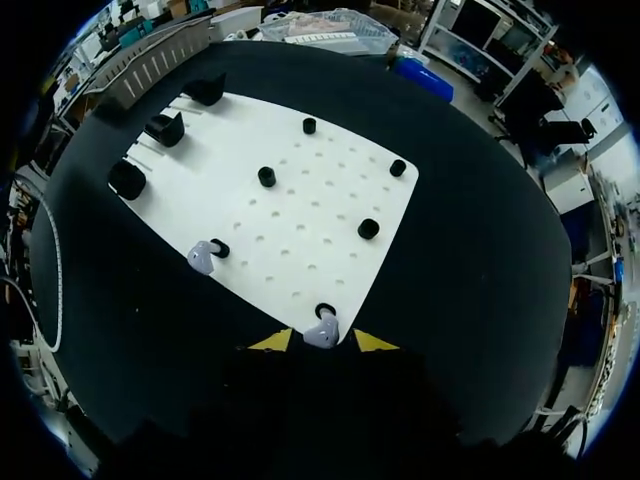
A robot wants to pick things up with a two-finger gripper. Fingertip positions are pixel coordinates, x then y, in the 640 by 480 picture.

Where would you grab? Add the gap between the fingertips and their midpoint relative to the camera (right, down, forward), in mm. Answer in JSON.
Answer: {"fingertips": [[194, 234], [243, 288]], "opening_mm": 53, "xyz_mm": [-69, 6, 123]}

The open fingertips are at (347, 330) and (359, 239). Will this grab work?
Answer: No

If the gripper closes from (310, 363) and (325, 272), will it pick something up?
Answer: Yes

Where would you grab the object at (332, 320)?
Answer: [[288, 313], [353, 325]]

